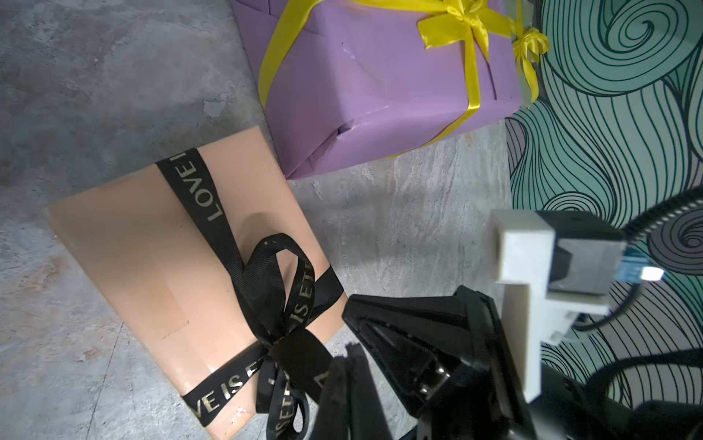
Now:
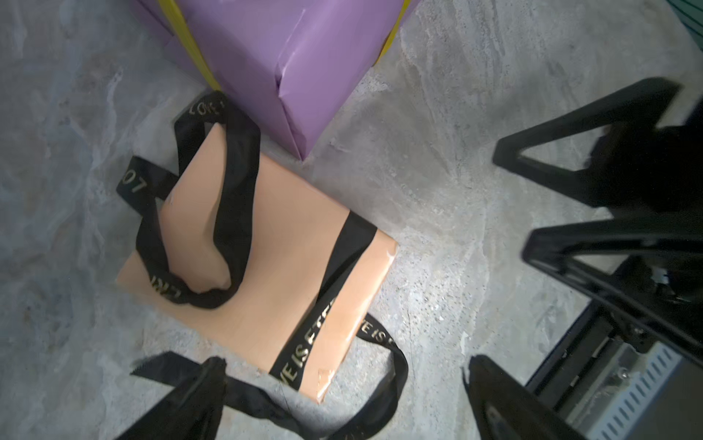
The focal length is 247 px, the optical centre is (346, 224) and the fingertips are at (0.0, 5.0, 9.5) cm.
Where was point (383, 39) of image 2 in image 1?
[395, 153]
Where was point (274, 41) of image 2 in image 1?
[359, 105]
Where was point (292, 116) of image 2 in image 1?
[326, 153]
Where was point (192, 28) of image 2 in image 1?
[301, 37]
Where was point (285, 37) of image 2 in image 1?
[368, 109]
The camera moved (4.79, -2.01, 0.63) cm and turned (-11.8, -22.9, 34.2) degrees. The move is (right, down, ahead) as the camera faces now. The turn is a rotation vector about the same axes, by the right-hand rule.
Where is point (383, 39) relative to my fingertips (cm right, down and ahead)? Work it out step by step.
Same point in image 1: (395, 153)
Lens distortion: small
Corrected for the turn = (395, 153) rotated by (11.8, 22.9, -34.2) degrees = (435, 28)
Disparity in x = 435 - 383 = 52 px
Pixels from centre = 435 - 346 = 89 px
Depth = (focal length * move right - pixels from centre * move ahead) / disparity = (247 * 4.79 - 89 * 0.63) / 52 = (1183.13 - 56.07) / 52 = 1127.06 / 52 = 21.7 cm
Right of the camera: about 3.2 cm
Down from the camera: about -15.3 cm
From the fingertips = (right, down, depth) - fingertips = (3.2, -15.3, 21.7) - (0.0, 5.0, 9.5) = (3.2, -20.3, 12.2) cm
If I closed now, would that point be between the fingertips? no
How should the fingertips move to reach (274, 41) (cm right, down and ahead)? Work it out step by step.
Same point in image 1: (359, 105)
Lens distortion: small
Corrected for the turn = (359, 105) rotated by (11.8, 22.9, -34.2) degrees = (365, 14)
Disparity in x = 365 - 274 = 91 px
Pixels from centre = 365 - 346 = 19 px
Depth = (focal length * move right - pixels from centre * move ahead) / disparity = (247 * 4.79 - 19 * 0.63) / 91 = (1183.13 - 11.97) / 91 = 1171.16 / 91 = 12.9 cm
Right of the camera: about -3.8 cm
Down from the camera: about -9.0 cm
From the fingertips = (right, down, depth) - fingertips = (-3.8, -9.0, 12.9) - (0.0, 5.0, 9.5) = (-3.8, -14.0, 3.4) cm
If I closed now, would that point be between the fingertips? no
